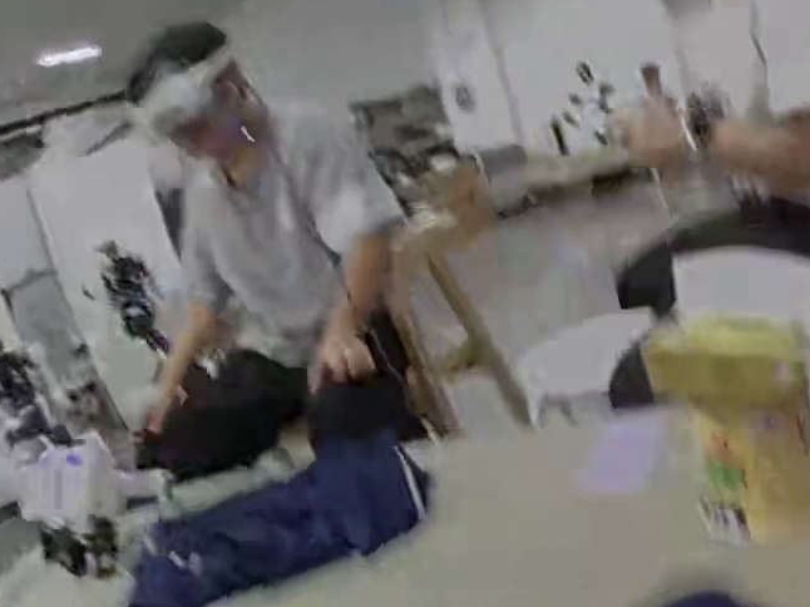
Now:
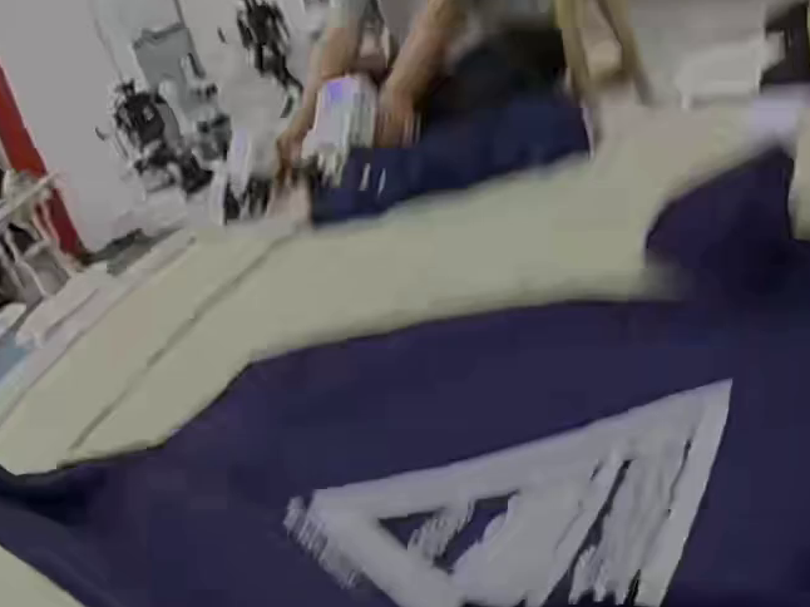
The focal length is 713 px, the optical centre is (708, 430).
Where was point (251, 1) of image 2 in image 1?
[115, 255]
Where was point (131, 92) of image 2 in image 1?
[0, 352]
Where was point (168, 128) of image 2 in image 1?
[39, 394]
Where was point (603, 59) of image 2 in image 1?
[451, 340]
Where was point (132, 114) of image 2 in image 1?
[2, 378]
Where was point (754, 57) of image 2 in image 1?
[605, 341]
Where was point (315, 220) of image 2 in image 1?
out of view
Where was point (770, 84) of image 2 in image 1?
[621, 397]
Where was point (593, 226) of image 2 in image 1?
out of view
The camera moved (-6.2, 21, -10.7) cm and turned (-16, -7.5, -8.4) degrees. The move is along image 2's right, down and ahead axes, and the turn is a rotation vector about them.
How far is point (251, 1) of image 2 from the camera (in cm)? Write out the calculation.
Match in image 1: (115, 255)
Lens distortion: too large to triangulate
Depth ≈ 313.9 cm
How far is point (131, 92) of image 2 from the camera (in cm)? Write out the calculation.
Match in image 1: (0, 352)
Lens distortion: too large to triangulate
Depth ≈ 276.8 cm
